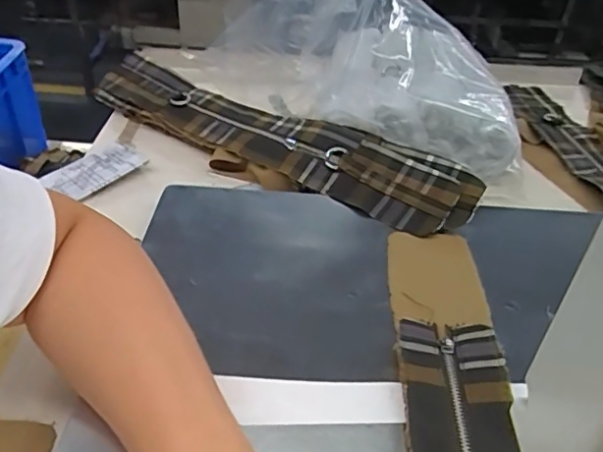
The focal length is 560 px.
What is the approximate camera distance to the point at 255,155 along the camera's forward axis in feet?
1.857

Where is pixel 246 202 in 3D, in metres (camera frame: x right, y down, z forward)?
(-0.050, -0.021, 0.514)

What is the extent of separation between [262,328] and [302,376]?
0.050 metres

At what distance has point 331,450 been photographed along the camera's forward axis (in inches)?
13.04

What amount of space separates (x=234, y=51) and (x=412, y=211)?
333mm

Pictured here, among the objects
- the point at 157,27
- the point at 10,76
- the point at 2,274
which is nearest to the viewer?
the point at 2,274

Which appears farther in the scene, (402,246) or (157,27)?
(157,27)

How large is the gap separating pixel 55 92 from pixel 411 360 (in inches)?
82.82

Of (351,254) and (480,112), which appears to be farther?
(480,112)

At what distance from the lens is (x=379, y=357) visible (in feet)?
1.265

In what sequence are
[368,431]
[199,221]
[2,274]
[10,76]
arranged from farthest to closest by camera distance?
[10,76] > [199,221] > [368,431] > [2,274]

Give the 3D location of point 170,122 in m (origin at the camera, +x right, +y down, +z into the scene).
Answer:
(-0.144, -0.114, 0.617)

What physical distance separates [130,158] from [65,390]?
27.6 cm

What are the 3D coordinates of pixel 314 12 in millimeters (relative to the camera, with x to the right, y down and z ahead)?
(15, -241, 634)

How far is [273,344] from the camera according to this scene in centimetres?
39.0

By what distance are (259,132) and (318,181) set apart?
9.8 cm

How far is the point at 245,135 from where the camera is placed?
58.0cm

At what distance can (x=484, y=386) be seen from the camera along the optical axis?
35.9 cm

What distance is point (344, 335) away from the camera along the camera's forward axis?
0.398 meters

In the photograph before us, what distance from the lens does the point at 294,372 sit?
37.1 cm

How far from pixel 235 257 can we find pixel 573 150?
394 mm

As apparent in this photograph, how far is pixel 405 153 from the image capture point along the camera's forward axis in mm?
531

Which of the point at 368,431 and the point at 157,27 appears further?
the point at 157,27
